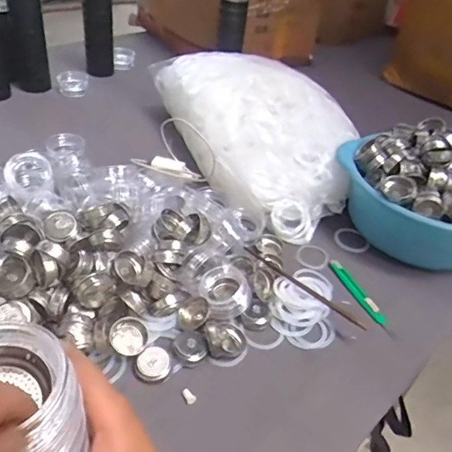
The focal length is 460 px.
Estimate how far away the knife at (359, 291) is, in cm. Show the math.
Edges: (330, 261), (385, 324)
True span across the line of sight ≈ 12.2 cm
Apparent span = √((385 − 330)² + (324 − 261)²) = 84 px
Distance = focal length × true span / apparent span = 460 × 12.2 / 84 = 66.8 cm
